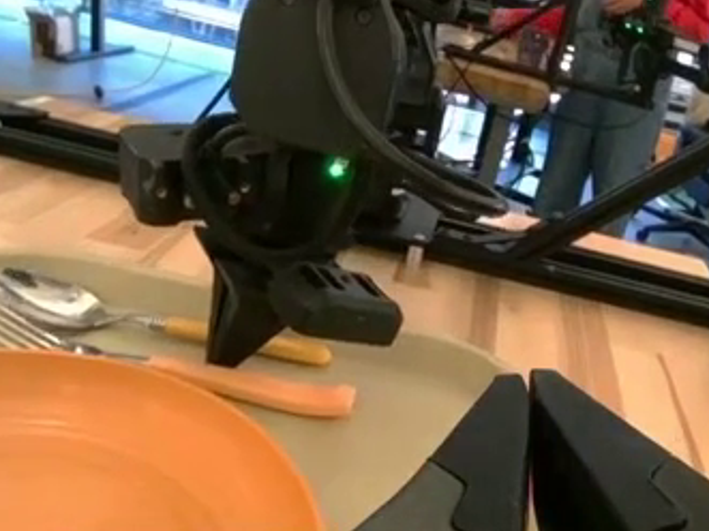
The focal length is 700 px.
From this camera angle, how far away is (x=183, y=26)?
13.771 feet

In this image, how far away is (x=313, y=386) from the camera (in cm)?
39.0

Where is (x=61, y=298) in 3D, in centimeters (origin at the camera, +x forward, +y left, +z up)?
(43.7, 17.0, -2.0)

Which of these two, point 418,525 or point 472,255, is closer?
point 418,525

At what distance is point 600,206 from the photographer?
0.556 metres

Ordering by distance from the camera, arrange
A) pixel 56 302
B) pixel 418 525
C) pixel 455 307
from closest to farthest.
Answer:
pixel 418 525, pixel 56 302, pixel 455 307

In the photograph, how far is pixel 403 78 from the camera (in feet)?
0.881

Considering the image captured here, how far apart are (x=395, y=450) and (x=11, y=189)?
39.3 centimetres

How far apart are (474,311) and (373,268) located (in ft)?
0.295

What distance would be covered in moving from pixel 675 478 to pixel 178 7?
4.479 meters

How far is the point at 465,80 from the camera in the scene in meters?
1.797

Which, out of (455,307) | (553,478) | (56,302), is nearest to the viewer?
(553,478)

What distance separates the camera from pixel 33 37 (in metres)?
3.998

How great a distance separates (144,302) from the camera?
1.501 ft

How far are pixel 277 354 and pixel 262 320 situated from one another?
5.8cm

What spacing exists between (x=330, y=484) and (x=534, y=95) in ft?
5.179

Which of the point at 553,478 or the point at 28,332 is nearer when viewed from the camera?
the point at 553,478

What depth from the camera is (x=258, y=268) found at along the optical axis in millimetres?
351

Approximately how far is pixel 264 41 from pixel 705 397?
389 millimetres

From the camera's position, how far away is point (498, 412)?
0.087m

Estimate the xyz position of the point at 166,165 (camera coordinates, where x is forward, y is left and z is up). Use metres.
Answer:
(0.311, 0.078, 0.042)

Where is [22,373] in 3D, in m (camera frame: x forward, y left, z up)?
(0.339, 0.149, -0.049)

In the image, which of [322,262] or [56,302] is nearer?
[322,262]
